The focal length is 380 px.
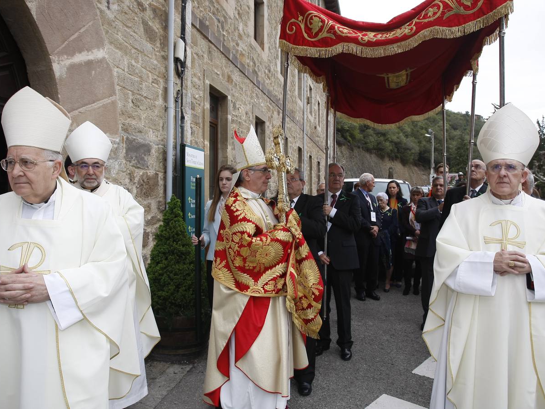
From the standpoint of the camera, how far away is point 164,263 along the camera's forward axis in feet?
12.7

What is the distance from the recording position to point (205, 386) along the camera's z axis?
278 centimetres

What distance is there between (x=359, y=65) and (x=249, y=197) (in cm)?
212

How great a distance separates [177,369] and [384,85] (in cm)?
391

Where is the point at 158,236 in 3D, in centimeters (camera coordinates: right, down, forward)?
(-119, 33, 394)

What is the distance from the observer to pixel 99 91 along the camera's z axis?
12.3ft

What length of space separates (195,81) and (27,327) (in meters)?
4.69

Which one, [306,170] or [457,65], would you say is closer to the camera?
[457,65]

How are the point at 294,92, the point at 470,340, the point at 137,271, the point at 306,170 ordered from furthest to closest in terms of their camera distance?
1. the point at 306,170
2. the point at 294,92
3. the point at 137,271
4. the point at 470,340

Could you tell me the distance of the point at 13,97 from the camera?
1957 mm

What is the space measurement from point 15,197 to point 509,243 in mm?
2899

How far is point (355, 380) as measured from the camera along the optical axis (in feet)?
11.4

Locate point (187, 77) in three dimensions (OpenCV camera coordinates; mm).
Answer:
(-1220, -1832, 5425)

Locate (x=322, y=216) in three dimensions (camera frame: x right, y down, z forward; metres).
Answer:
(0.48, 0.11, 3.65)

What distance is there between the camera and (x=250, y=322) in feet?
8.79

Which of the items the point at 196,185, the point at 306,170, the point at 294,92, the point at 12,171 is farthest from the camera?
the point at 306,170

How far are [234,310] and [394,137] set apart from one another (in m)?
45.6

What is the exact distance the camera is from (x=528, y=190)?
152 inches

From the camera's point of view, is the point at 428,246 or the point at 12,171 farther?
the point at 428,246

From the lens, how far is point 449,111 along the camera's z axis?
78393mm

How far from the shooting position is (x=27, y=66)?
11.1 ft

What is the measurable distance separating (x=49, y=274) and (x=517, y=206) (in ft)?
9.05

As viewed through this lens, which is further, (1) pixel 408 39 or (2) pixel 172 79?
(2) pixel 172 79
